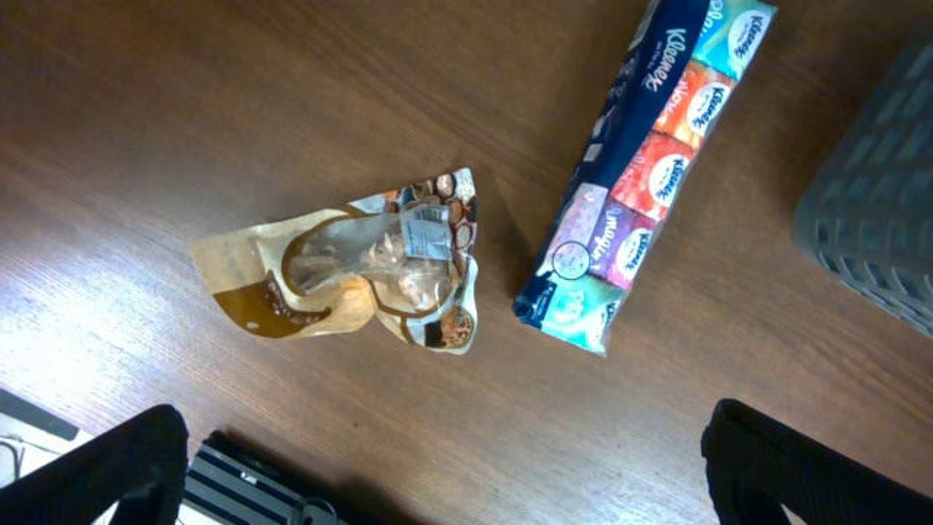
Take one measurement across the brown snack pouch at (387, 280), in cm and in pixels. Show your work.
Real span ≈ 17.7 cm
Endpoints: (234, 322), (472, 258)
Apparent span = sqrt((472 - 234)^2 + (322 - 258)^2) = 246 px
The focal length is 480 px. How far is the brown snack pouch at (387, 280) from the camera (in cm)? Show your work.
Depth = focal length * real span / apparent span = 480 * 17.7 / 246 = 34.5 cm
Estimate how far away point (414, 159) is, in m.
0.38
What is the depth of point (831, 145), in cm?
37.7
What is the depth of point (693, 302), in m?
0.40
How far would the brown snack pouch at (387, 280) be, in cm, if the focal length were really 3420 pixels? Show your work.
Depth = focal length * real span / apparent span = 3420 * 17.7 / 246 = 246.1 cm
